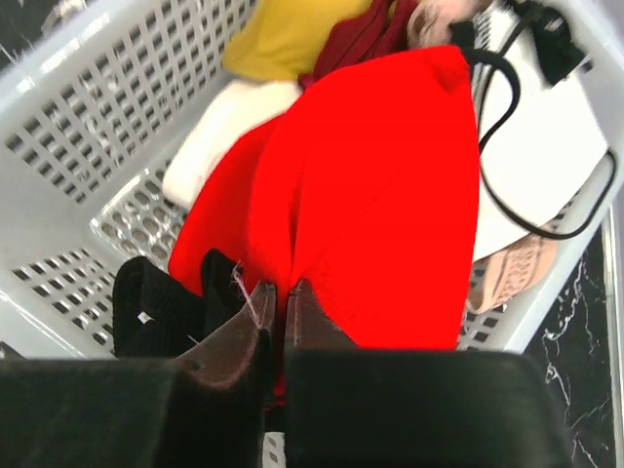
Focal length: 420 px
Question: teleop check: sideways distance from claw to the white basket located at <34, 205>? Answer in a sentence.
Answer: I need to move sideways to line up with the white basket located at <34, 205>, and the move is 5.0 in left.

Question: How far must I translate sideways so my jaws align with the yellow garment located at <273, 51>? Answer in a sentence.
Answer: The lateral move that lines the hand up with the yellow garment located at <273, 51> is 0.4 in left.

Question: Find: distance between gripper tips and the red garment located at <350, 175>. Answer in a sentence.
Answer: The red garment located at <350, 175> lies roughly 1.8 in from the fingertips.

